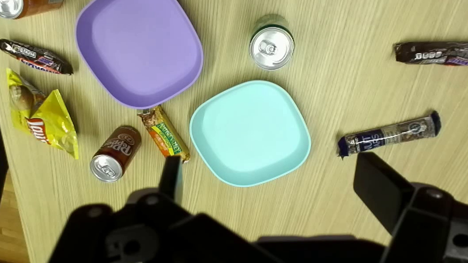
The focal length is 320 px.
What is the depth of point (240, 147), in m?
0.587
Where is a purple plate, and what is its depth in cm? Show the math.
Position in the image: (139, 45)
Endpoints: (94, 74), (184, 13)
Size in the image = √((184 − 94)² + (74 − 13)²) = 109 px
True size ≈ 17.9 cm
Distance = focal length × true size / size in the image = 320 × 17.9 / 109 = 52.6 cm
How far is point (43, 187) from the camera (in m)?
0.697
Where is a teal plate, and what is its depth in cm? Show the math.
Position in the image: (249, 134)
Endpoints: (227, 89), (272, 179)
Size in the image = √((272 − 227)² + (179 − 89)²) = 101 px
True size ≈ 18.4 cm
Distance = focal length × true size / size in the image = 320 × 18.4 / 101 = 58.3 cm
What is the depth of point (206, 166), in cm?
61.8
